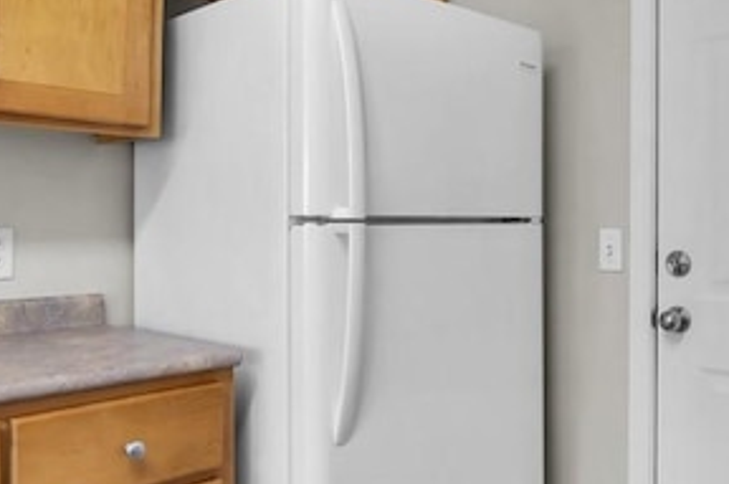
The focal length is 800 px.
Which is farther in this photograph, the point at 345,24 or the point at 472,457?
the point at 472,457

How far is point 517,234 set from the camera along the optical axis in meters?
2.01

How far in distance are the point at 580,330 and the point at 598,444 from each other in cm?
31

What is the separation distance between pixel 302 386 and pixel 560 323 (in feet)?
2.94

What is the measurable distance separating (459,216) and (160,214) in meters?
0.72

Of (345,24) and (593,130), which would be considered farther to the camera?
(593,130)

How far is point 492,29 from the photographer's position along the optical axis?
1915 mm

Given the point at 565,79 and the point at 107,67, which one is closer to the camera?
the point at 107,67

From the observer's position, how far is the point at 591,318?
2128 millimetres

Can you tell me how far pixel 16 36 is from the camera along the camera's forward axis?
1647 mm

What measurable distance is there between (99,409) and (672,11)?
1572 mm

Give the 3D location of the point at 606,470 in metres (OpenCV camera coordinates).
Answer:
(0.65, 0.61, 2.10)

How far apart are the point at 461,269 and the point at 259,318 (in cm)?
48

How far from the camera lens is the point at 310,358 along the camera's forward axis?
5.24 feet

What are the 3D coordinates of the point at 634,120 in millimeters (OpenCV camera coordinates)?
(695, -312, 2000)

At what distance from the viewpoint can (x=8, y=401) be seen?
1360 millimetres

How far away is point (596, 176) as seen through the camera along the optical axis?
211cm

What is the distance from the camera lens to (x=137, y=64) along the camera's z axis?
180 centimetres

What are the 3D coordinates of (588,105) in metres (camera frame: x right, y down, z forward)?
(0.61, -0.37, 2.12)

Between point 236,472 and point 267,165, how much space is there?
26.1 inches

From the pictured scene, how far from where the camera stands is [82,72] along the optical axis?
1730 mm
